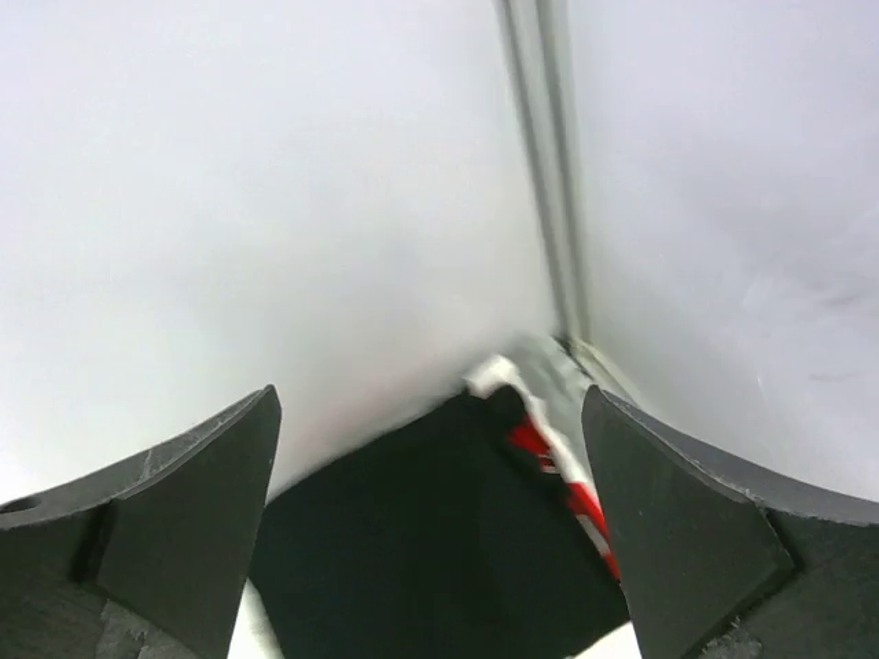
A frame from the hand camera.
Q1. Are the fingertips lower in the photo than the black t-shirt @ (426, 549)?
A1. No.

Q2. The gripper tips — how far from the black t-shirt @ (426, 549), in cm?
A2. Approx. 35.0 centimetres.

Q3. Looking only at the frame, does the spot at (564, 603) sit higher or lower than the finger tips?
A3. Lower.

